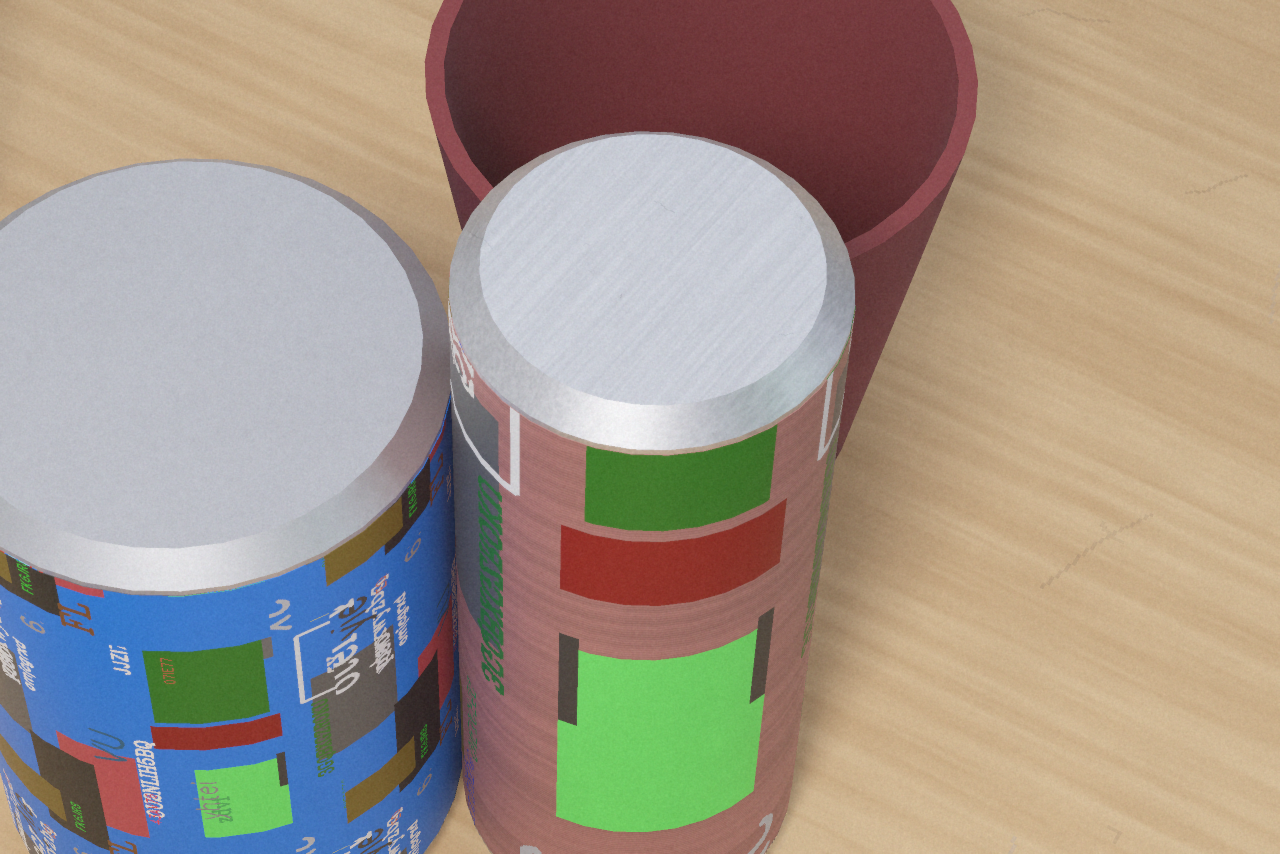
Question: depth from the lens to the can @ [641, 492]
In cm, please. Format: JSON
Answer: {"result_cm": 41.7}

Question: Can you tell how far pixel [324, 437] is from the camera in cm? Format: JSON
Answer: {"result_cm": 43.4}

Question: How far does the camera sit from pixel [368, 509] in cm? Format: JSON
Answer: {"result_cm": 43.1}

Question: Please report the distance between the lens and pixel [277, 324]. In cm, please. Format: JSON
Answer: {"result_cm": 44.5}

